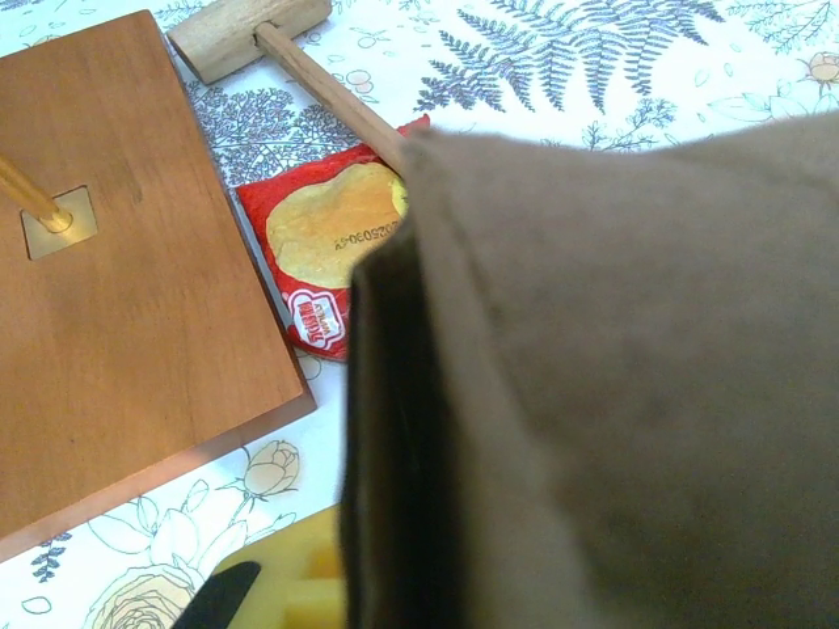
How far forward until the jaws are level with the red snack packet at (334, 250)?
3.6in

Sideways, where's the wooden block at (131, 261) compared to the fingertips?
4.2in left

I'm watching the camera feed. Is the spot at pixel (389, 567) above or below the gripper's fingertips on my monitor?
below

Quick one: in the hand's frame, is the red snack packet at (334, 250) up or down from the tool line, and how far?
0.7in up

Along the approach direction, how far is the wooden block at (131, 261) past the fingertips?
4.0in

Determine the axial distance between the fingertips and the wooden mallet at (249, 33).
7.4in

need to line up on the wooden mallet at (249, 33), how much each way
3.2in left, 3.4in up

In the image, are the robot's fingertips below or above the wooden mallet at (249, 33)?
below

